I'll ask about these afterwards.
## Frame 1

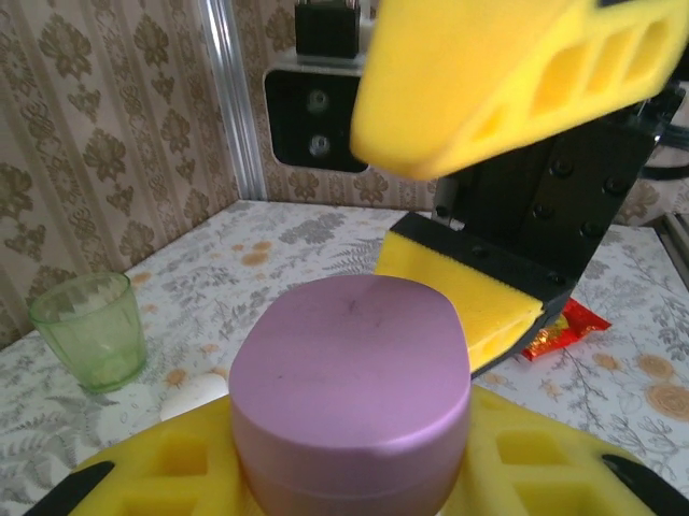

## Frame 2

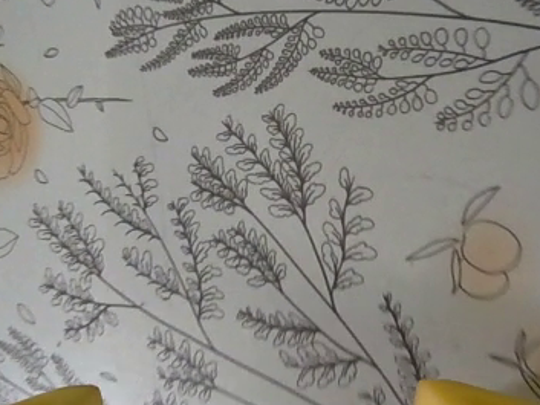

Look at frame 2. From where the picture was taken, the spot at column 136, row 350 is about 13.8 centimetres away.
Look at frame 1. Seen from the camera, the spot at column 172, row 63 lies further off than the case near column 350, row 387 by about 61.3 centimetres.
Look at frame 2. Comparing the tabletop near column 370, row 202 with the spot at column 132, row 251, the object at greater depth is the spot at column 132, row 251.
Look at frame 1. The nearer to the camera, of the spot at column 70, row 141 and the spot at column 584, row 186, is the spot at column 584, row 186.
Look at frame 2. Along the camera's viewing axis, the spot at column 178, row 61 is 12.2 centimetres out.
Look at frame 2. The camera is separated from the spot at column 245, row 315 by 12.3 centimetres.
